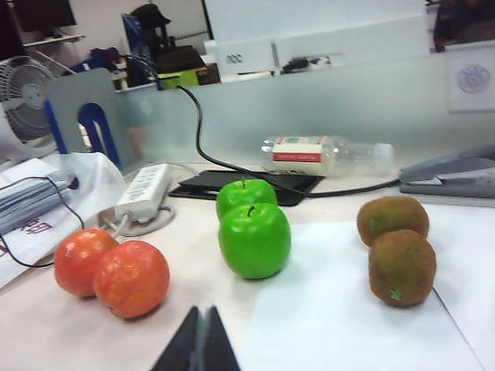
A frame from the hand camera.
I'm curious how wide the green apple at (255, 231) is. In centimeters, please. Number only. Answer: 7.5
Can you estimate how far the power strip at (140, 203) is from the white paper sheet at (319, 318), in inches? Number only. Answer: 13.8
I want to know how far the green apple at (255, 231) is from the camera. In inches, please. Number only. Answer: 16.4
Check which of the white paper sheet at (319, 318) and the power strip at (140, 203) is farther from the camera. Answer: power strip
